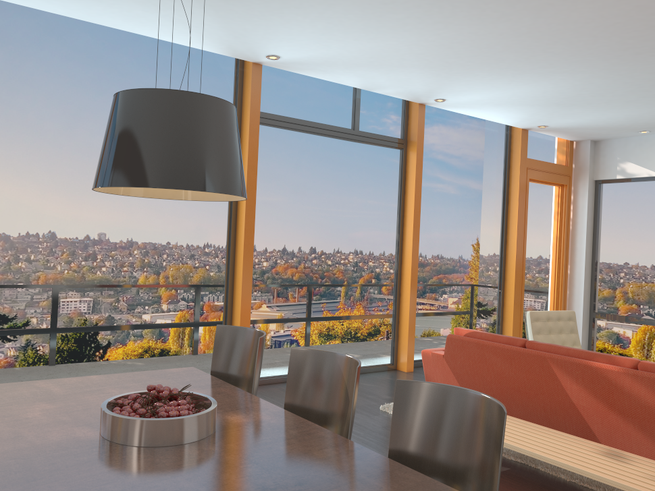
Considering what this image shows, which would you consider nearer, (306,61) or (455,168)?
(306,61)

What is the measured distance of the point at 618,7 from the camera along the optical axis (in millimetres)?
4073

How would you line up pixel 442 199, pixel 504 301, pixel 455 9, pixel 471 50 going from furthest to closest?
pixel 504 301, pixel 442 199, pixel 471 50, pixel 455 9

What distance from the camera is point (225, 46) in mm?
5245

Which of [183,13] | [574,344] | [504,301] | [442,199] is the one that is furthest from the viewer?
[504,301]

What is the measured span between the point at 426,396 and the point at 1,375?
388cm

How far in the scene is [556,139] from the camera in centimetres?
881

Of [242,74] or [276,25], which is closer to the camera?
[276,25]

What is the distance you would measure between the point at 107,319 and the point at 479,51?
12.9ft

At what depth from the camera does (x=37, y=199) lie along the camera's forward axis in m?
4.78

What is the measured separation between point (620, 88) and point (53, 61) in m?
5.29

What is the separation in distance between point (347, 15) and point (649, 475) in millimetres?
3504

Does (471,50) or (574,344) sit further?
(574,344)

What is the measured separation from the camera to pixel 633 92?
613cm

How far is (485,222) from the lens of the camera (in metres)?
8.06

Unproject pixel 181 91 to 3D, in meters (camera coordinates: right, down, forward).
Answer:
(-0.50, -0.53, 2.04)

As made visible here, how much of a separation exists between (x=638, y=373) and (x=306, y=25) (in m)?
3.36

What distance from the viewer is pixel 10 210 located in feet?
15.3

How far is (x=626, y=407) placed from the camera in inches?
138

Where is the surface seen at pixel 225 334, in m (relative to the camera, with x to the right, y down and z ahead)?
(-0.57, 0.50, 3.33)

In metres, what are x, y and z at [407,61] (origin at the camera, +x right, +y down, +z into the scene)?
(0.73, -1.68, 5.46)

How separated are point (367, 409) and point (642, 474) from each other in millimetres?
2599

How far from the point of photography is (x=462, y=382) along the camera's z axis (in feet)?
14.9
